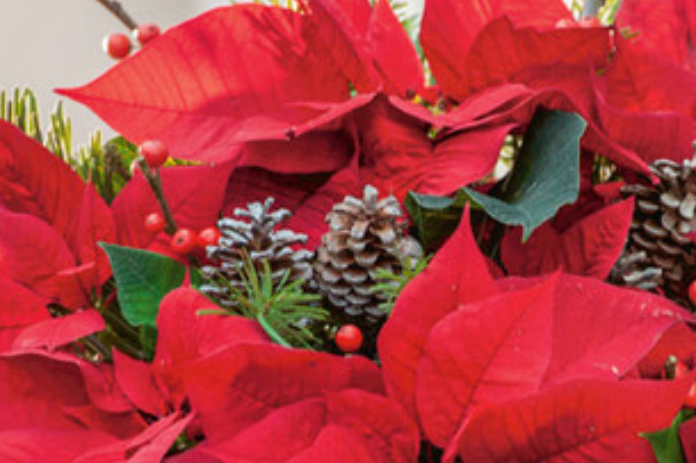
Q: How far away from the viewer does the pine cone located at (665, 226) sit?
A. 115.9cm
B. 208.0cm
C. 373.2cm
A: A
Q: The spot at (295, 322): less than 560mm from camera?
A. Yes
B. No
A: B
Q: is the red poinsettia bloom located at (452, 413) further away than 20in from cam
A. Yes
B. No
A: A
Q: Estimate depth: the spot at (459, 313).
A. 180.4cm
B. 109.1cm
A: B
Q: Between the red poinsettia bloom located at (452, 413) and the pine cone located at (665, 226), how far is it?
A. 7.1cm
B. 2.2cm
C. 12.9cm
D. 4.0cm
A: C
